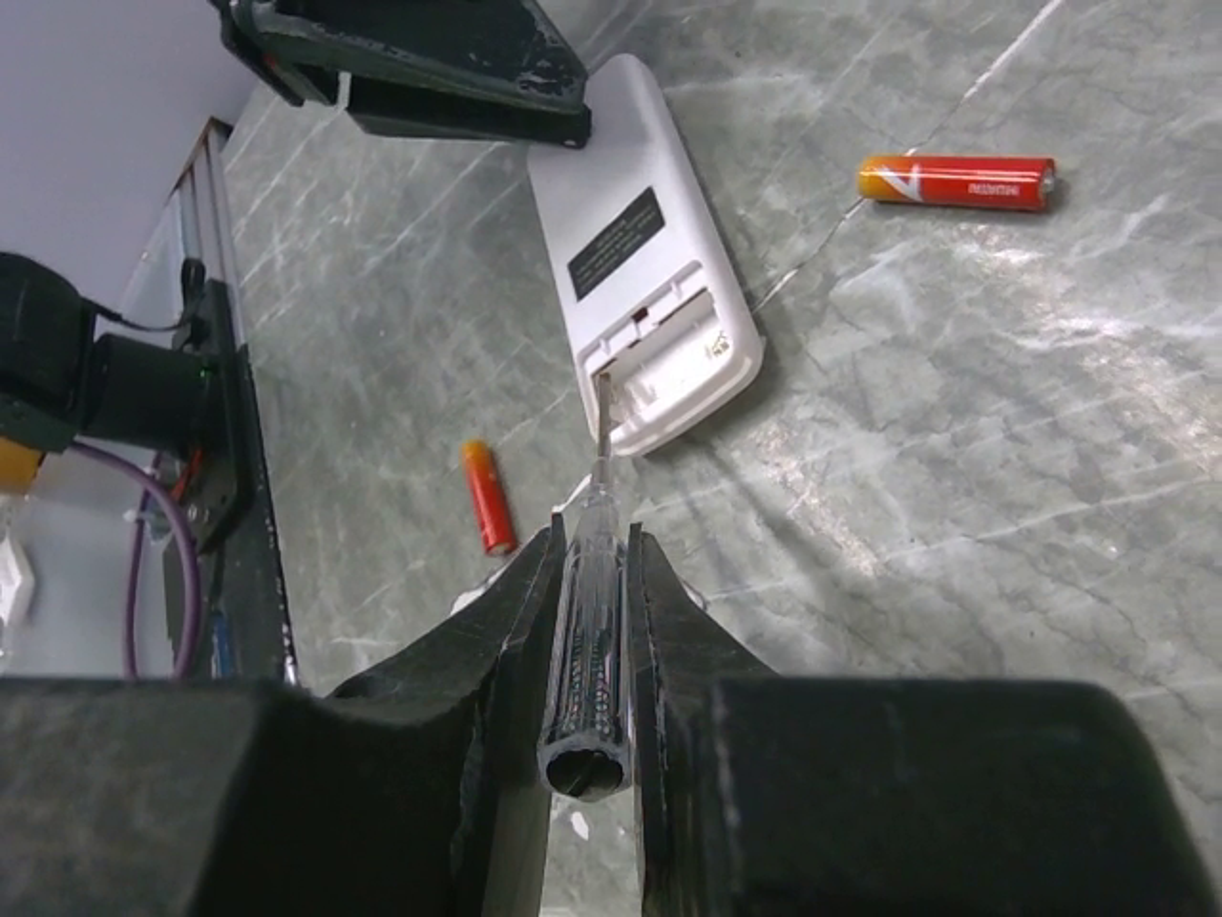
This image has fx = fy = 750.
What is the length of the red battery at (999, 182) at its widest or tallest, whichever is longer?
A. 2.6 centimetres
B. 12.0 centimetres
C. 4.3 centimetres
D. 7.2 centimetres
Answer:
C
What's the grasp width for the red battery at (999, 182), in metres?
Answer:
0.010 metres
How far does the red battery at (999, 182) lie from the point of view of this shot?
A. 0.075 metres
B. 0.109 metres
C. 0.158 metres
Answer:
C
